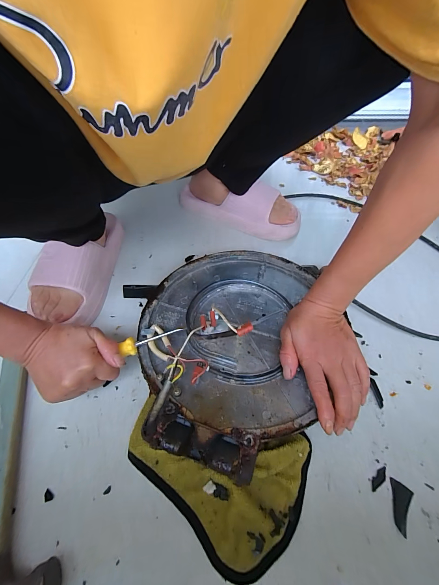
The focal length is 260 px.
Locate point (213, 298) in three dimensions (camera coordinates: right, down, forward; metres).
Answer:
(-0.009, 0.010, 0.396)

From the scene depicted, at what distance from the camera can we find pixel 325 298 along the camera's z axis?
32.5cm

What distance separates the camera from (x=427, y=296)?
0.445 metres

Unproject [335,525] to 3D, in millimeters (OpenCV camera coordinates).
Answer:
(117, 236, 267)

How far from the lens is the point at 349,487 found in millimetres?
285

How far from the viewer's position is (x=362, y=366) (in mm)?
304

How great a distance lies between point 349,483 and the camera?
11.28 inches

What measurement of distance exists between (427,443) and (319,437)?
0.126 meters

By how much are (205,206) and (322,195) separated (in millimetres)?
278

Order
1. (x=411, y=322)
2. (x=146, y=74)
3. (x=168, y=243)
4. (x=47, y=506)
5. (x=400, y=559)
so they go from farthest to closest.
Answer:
(x=168, y=243)
(x=411, y=322)
(x=47, y=506)
(x=400, y=559)
(x=146, y=74)

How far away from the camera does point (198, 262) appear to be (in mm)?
434

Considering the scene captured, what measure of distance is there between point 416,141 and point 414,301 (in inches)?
11.86

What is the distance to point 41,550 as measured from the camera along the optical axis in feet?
0.856

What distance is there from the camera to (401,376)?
1.176 ft

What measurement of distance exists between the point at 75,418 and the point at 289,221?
47.5 cm

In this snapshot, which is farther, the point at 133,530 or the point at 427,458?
the point at 427,458

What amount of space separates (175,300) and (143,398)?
141 mm

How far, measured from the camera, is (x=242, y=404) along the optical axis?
30.2cm

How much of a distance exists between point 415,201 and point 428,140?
0.155 feet

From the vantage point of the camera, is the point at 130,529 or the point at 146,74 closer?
the point at 146,74

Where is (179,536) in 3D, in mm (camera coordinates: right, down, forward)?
(-41, 248, 267)

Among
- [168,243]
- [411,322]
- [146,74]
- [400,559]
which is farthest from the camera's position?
[168,243]

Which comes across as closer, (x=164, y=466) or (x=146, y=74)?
(x=146, y=74)
